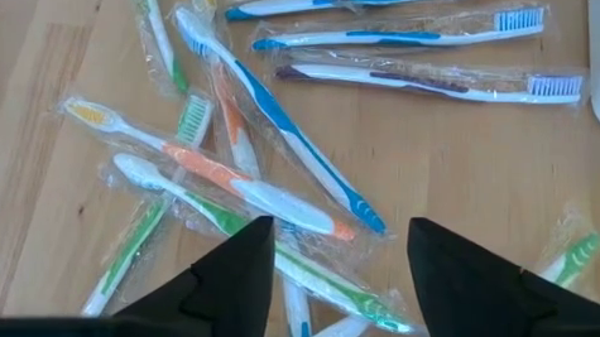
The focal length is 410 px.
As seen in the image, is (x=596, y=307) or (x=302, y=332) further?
(x=302, y=332)

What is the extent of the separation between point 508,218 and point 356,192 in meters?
0.088

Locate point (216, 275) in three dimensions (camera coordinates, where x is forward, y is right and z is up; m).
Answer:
(0.072, -0.014, -0.019)

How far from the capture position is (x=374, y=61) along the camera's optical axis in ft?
0.825

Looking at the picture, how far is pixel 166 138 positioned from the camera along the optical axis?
0.252 metres

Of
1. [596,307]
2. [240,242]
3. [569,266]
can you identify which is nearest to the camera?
[596,307]

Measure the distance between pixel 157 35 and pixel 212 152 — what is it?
0.089 meters

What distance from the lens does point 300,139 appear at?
0.242m

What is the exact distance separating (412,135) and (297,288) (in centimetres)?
11.3

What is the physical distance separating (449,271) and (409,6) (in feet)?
0.753

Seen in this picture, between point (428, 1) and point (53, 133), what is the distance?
0.260 m

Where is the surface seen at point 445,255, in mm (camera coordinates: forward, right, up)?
(85, 30, -18)

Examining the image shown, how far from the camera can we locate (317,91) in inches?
10.28

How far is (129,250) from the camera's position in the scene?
0.238m

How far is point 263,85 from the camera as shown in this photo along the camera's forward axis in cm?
26.1

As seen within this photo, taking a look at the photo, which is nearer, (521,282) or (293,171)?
(521,282)

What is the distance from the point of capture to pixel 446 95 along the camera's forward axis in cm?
25.3

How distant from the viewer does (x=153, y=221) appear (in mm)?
243

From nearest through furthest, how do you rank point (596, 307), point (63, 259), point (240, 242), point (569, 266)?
point (596, 307) → point (240, 242) → point (569, 266) → point (63, 259)

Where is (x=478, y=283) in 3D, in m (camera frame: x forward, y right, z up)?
(0.072, 0.032, -0.020)

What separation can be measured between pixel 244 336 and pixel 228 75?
20.4 cm

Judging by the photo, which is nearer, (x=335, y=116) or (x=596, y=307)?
(x=596, y=307)

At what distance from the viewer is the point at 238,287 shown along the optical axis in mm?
69
